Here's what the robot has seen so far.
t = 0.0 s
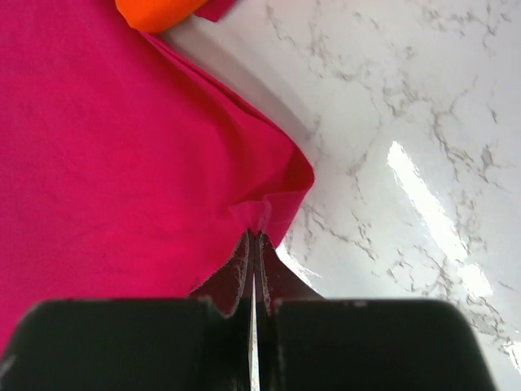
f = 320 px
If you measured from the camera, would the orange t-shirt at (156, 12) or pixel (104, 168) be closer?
orange t-shirt at (156, 12)
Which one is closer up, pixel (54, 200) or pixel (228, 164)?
pixel (228, 164)
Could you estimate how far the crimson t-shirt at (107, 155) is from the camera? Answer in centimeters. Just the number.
23.3
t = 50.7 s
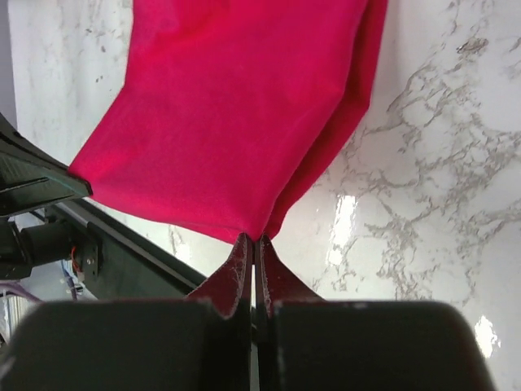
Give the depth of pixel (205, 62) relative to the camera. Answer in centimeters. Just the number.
26.6
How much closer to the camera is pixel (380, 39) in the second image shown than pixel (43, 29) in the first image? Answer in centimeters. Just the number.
3.4
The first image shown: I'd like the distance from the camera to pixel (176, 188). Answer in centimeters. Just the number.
22.0
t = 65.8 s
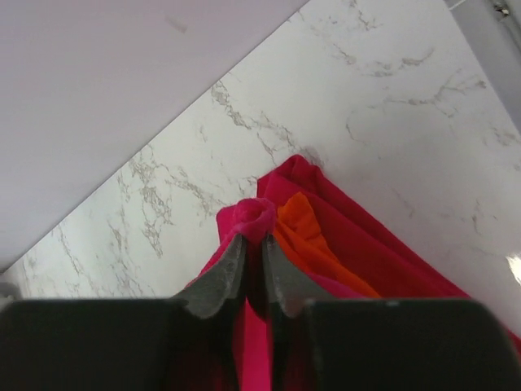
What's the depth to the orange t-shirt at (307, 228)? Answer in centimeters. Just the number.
24.6
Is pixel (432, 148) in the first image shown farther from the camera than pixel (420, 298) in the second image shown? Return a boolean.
false
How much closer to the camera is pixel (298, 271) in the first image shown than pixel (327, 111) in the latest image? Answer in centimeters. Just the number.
4.8
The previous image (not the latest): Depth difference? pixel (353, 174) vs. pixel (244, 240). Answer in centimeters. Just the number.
8.8
